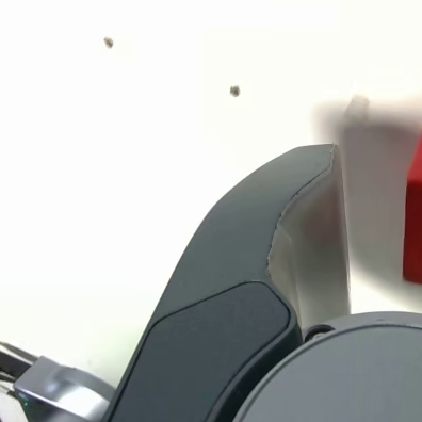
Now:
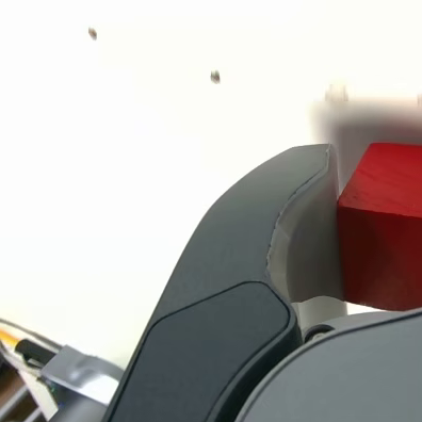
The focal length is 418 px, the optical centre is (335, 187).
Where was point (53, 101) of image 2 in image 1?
[55, 107]
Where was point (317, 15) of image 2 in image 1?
[344, 36]
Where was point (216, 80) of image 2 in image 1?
[236, 94]
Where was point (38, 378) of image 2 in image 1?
[10, 392]
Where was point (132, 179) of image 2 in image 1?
[135, 188]
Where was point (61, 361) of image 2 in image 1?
[36, 373]
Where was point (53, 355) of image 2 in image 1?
[28, 367]
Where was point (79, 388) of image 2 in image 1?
[56, 401]
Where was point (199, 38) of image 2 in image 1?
[221, 52]
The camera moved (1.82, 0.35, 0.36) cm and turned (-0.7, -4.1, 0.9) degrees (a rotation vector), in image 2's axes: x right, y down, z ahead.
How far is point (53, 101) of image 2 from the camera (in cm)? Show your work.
In image 1: (55, 107)
Lens distortion: small
With the camera's turn undone = (55, 107) rotated by (0.7, 4.1, -0.9) degrees = (95, 109)
Parallax in x = 95 - 53 = 42 px
Pixels from centre = 95 - 335 = -240 px
Depth = (focal length * move right - pixels from centre * move ahead) / parallax = (418 * 1.82 - (-240) * 0.36) / 42 = (760.76 - (-86.4)) / 42 = 847.16 / 42 = 20.2 cm
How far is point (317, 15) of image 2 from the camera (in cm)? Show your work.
In image 1: (344, 36)
Lens distortion: small
With the camera's turn undone = (344, 36) rotated by (0.7, 4.1, -0.9) degrees = (372, 29)
Parallax in x = 372 - 317 = 55 px
Pixels from centre = 372 - 335 = 37 px
Depth = (focal length * move right - pixels from centre * move ahead) / parallax = (418 * 1.82 - 37 * 0.36) / 55 = (760.76 - 13.32) / 55 = 747.44 / 55 = 13.6 cm
